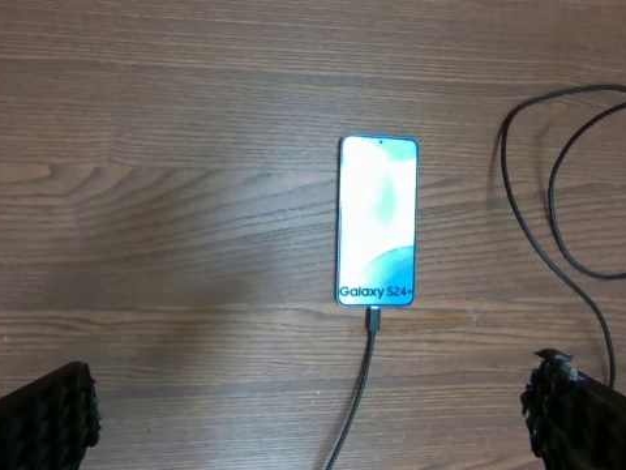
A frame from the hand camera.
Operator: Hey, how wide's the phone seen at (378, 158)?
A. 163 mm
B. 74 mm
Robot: B
